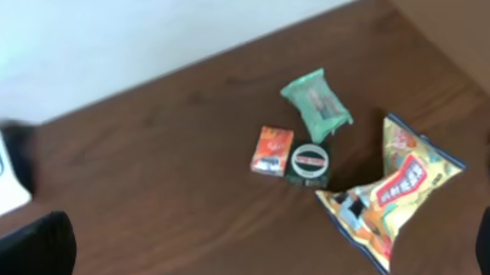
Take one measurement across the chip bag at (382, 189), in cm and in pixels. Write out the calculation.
Actual size ~ 18.5 cm
Opposite edges: (348, 238), (422, 135)
Apparent size = sqrt((422 - 348)**2 + (238 - 135)**2) = 127 px
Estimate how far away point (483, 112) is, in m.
0.670
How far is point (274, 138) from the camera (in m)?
0.637
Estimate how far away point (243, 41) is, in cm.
79.4
